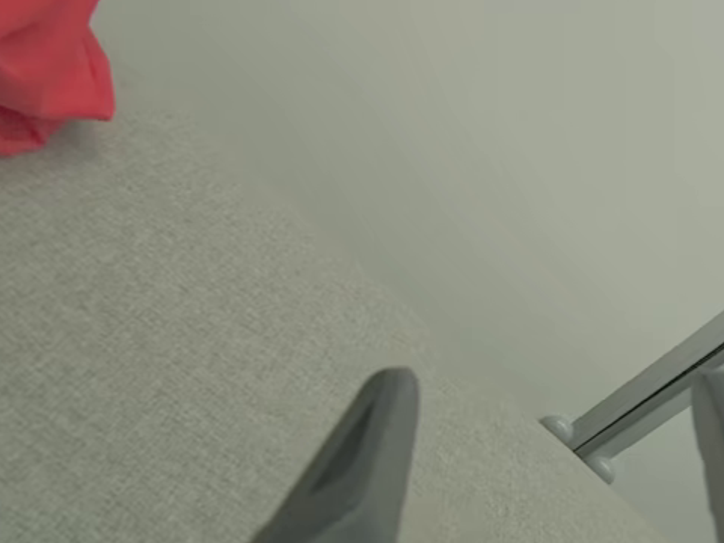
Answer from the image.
[request] Depth order question: does point x=12, y=148 come after point x=147, y=483 going away from the camera? Write 1 for yes and 0 for no.
[reply] 1
[request] Which one is less deep in the scene, point x=438, y=205 or point x=685, y=101?
[reply] point x=685, y=101
[request] From where the camera stands, is point x=640, y=219 or point x=142, y=364 closer?
[reply] point x=142, y=364
[request] What depth would a depth sensor at the camera report for point x=655, y=202, in cm? Digits only.
[reply] 65
